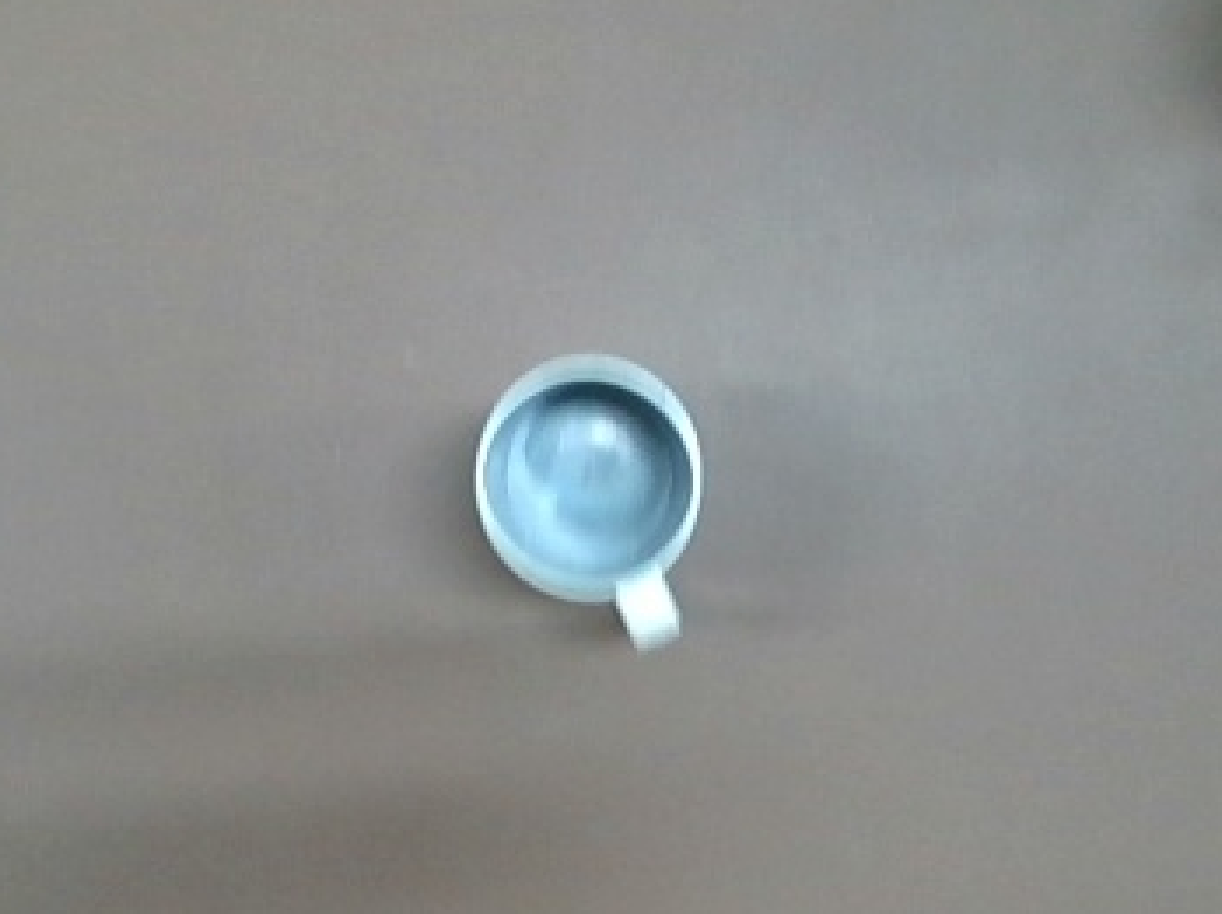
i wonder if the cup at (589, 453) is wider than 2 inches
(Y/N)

Y.

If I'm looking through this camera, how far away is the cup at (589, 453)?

57.2 centimetres, roughly.

